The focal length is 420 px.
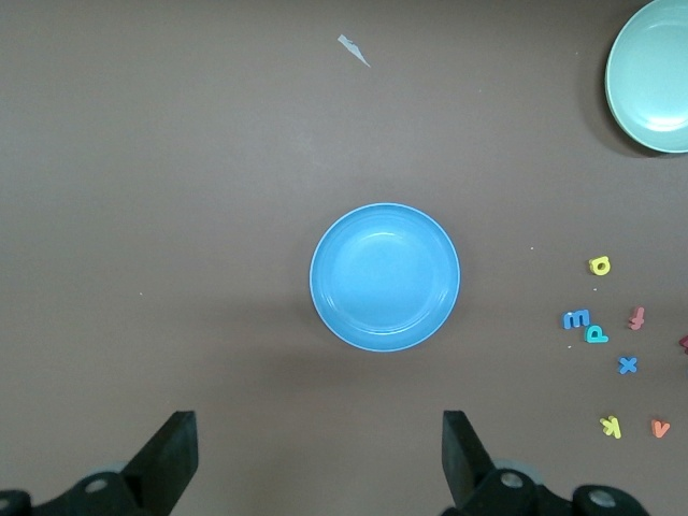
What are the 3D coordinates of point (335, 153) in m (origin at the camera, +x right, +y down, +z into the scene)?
(-0.015, -0.144, 0.549)

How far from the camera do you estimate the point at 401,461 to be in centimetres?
60.5

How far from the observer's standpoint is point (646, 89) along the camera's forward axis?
54.5 cm

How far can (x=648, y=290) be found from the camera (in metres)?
0.586

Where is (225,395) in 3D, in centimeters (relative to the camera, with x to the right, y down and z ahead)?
(-17.2, 18.6, 58.4)

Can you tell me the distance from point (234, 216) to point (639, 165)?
0.553 metres

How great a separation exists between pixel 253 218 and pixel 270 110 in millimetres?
143

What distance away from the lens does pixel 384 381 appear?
58.9 cm

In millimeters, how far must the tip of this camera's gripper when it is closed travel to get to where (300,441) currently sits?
477

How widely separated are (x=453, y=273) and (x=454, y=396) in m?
0.182

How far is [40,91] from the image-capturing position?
52.7cm

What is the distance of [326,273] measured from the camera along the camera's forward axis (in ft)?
1.816

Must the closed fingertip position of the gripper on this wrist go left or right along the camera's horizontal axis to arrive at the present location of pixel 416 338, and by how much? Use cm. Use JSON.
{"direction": "right", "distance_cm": 10.4}

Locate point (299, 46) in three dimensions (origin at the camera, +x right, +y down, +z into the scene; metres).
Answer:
(-0.061, -0.277, 0.530)

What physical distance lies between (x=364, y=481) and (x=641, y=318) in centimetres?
45.9

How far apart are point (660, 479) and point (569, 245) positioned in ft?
1.279

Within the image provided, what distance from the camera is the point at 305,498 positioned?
1.993ft

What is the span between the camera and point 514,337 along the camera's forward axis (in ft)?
1.928

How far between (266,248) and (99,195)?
0.229 meters

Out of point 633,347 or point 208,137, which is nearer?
point 208,137

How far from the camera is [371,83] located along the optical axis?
0.539 meters

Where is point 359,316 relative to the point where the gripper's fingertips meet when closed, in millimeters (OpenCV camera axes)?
(27, 11, 404)

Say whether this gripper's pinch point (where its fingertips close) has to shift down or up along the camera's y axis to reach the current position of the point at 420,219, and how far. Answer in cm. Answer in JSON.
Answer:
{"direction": "up", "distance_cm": 11.8}

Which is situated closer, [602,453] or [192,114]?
[192,114]

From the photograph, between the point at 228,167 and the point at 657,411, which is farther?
the point at 657,411
